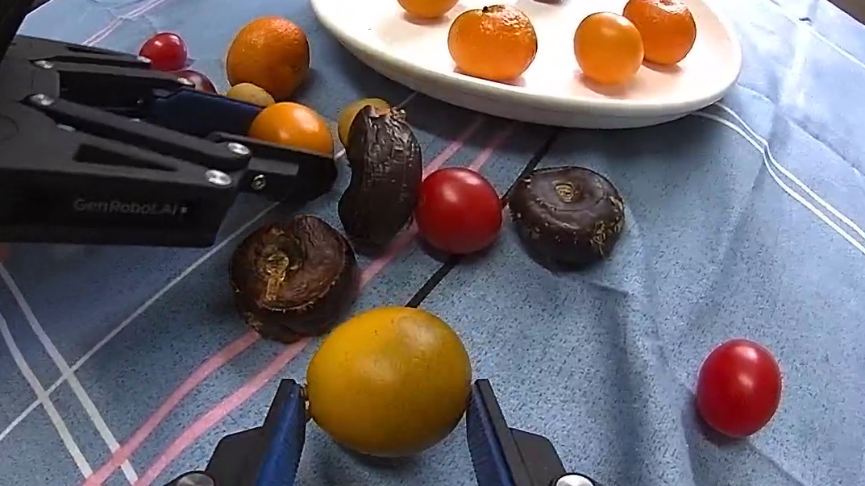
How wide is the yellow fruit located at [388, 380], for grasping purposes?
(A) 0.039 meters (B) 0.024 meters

(A) 0.039 meters

